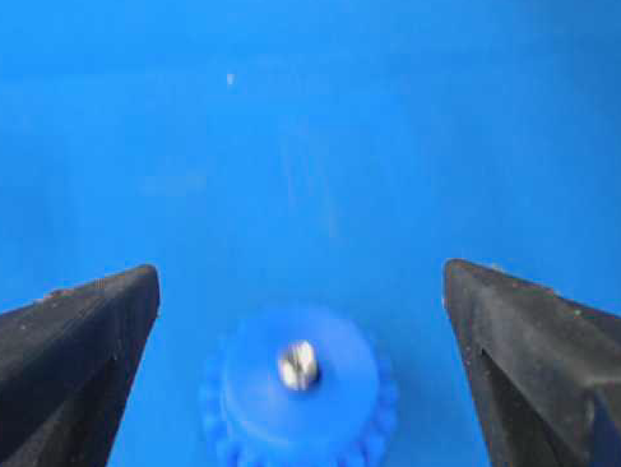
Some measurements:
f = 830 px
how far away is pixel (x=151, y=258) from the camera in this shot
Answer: Around 32.2cm
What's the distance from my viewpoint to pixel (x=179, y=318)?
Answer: Around 30.8cm
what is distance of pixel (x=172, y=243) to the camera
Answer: Around 32.6cm
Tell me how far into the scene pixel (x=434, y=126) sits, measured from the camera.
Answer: Around 36.1cm
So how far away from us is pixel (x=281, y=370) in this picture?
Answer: Around 24.8cm
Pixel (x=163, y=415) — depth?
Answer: Around 28.7cm
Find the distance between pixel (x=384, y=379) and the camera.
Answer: Around 26.6cm
